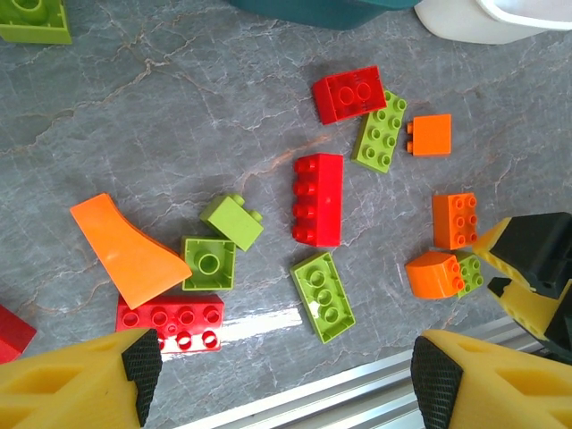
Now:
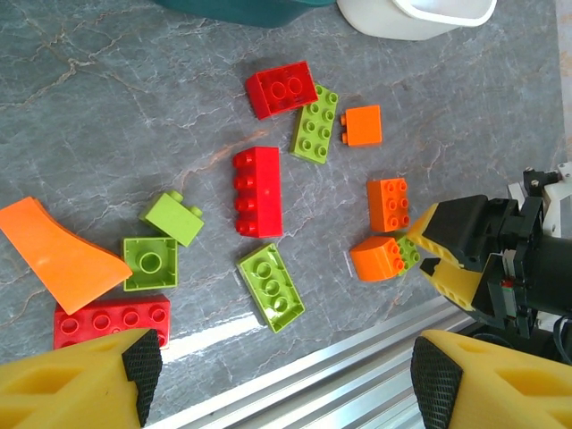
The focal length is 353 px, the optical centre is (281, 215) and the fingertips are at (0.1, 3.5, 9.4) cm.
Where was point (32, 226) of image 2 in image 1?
[104, 221]
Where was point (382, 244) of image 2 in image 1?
[441, 261]
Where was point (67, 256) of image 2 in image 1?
[133, 252]
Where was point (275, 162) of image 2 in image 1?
[339, 170]
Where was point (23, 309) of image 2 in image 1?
[89, 298]
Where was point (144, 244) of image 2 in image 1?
[204, 245]
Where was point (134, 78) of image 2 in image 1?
[204, 79]
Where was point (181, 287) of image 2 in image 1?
[235, 289]
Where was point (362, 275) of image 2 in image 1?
[416, 291]
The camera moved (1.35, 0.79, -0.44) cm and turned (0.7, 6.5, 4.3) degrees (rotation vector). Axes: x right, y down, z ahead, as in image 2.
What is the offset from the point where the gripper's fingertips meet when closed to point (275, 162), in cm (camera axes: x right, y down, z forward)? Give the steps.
In image 1: (339, 170)
Lens distortion: small
Without the rotation = (339, 170) rotated by (-0.7, -6.5, -4.3) degrees = (295, 172)
Parallax in x = 295 - 275 = 20 px
Pixels from centre = 295 - 281 = 14 px
Depth = (focal length * move right - pixels from centre * move ahead) / parallax = (353 * 1.35 - 14 * (-0.44)) / 20 = (476.55 - (-6.16)) / 20 = 482.71 / 20 = 24.1 cm
Right of the camera = (x - centre x) * depth / focal length = (275 - 281) * 24.1 / 353 = -0.4 cm
Down from the camera = (y - centre y) * depth / focal length = (162 - 215) * 24.1 / 353 = -3.6 cm
Offset = (right, down, depth) - fingertips = (-0.4, -3.6, 24.1) - (0.1, 3.5, 9.4) = (-0.5, -7.1, 14.7) cm
Is that point where the fingertips would close? no
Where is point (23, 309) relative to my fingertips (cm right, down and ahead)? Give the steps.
In image 1: (89, 298)
Lens distortion: small, but the point shifts too little to triangulate reliably
Depth by eye: about 20.1 cm
Right of the camera: about -14.9 cm
Down from the camera: about 5.4 cm
Offset = (right, down, depth) - fingertips = (-14.9, 5.4, 20.1) - (0.1, 3.5, 9.4) = (-15.0, 1.9, 10.7) cm
Is that point where the fingertips would close? no
